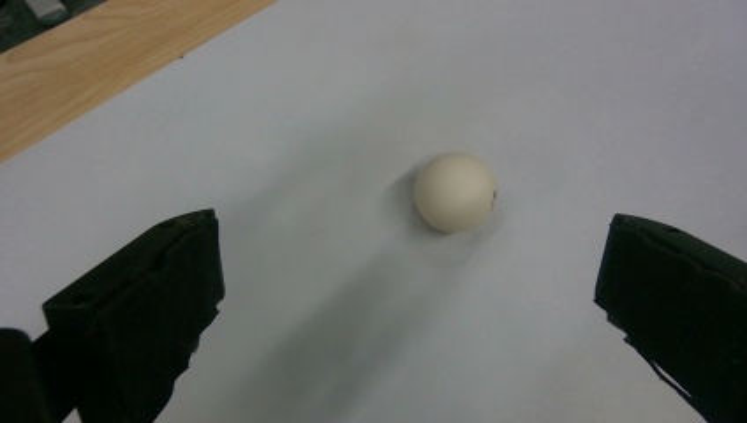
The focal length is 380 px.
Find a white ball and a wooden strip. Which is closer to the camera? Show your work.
White ball: at (455, 185), depth ≈ 17.7 cm
Wooden strip: at (69, 69), depth ≈ 25.5 cm
Depths: 17.7 < 25.5
Closer to the camera: white ball
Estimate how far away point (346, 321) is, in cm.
18.7
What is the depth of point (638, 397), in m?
0.183
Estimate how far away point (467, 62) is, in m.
0.252
